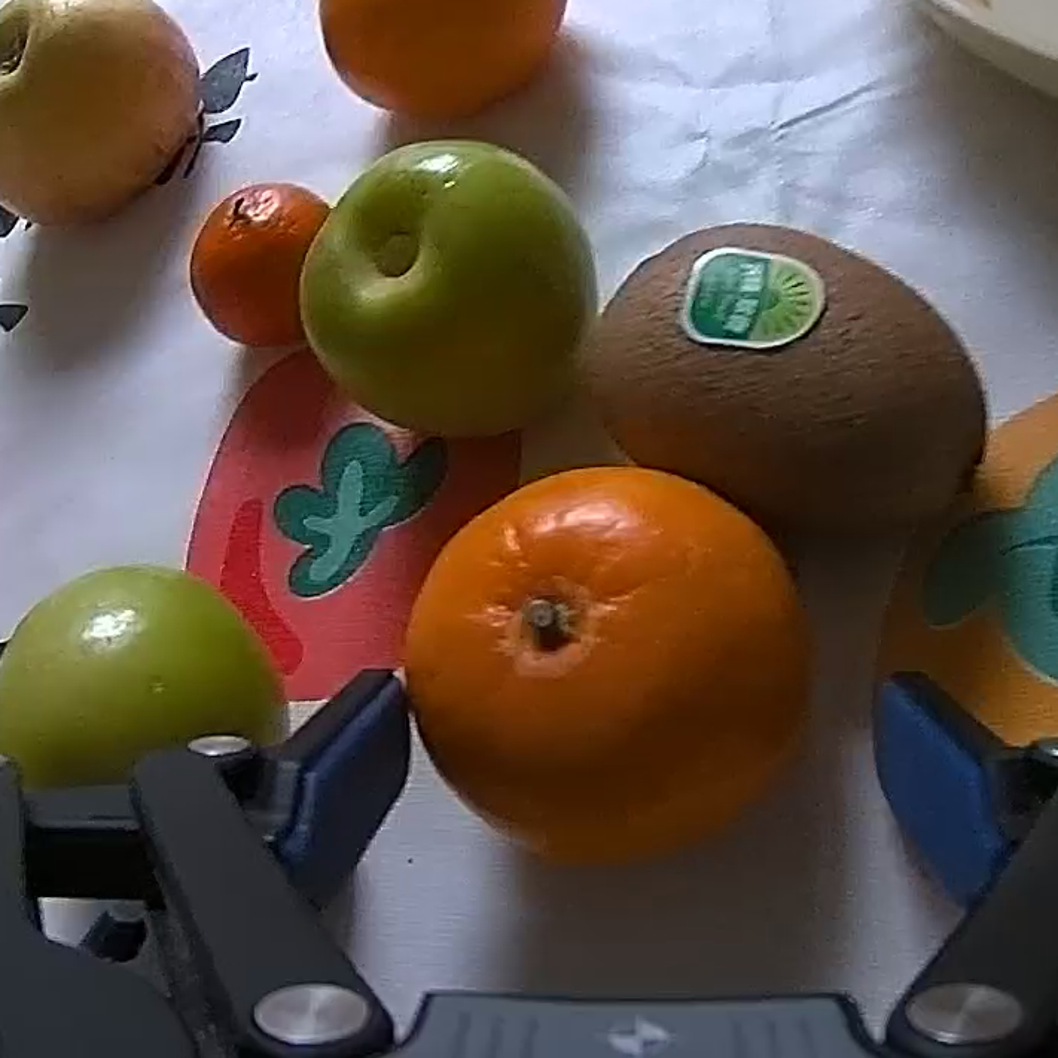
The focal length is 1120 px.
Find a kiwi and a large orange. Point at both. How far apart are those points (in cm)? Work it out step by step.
Kiwi: pixel (792, 387), depth: about 15.8 cm
Large orange: pixel (606, 662), depth: about 13.3 cm
Offset across the image: about 4.3 cm
Depth offset = 15.8 - 13.3 = 2.5 cm
Distance = sqrt(offset across the image^2 + depth offset^2) = sqrt(4.3^2 + 2.5^2) = 5.0 cm
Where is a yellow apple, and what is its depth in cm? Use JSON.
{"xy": [78, 97], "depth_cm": 25.7}
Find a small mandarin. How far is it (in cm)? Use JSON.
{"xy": [256, 261], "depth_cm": 22.4}
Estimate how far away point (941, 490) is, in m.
0.162
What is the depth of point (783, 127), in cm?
22.9
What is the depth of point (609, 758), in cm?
13.0
